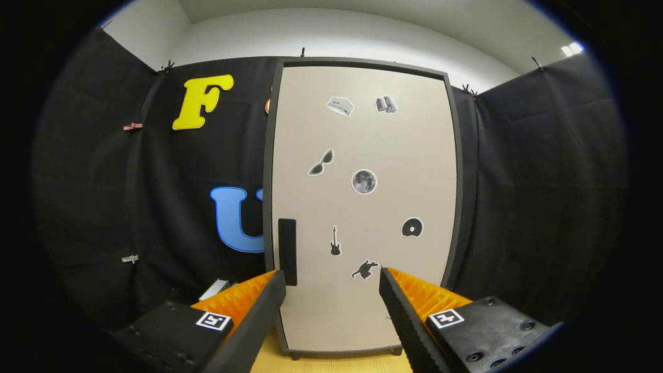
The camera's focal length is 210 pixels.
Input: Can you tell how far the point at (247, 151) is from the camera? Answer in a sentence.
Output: The distance between the lens and the point at (247, 151) is 78.9 cm.
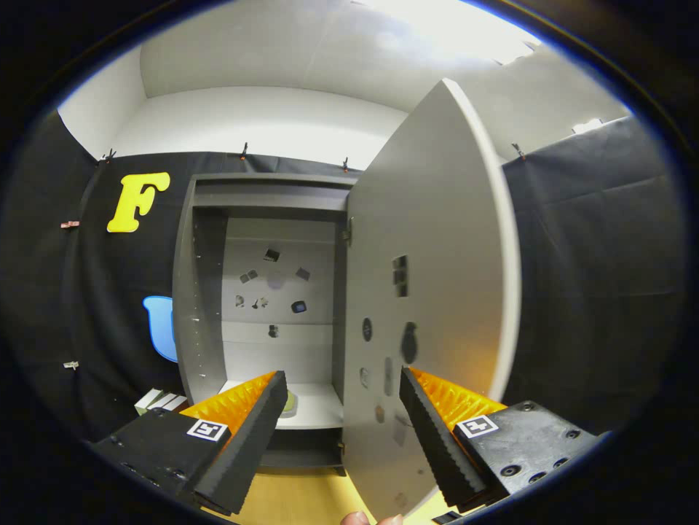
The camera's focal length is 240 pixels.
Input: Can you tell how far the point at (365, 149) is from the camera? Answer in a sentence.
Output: The distance between the lens and the point at (365, 149) is 127.7 cm.
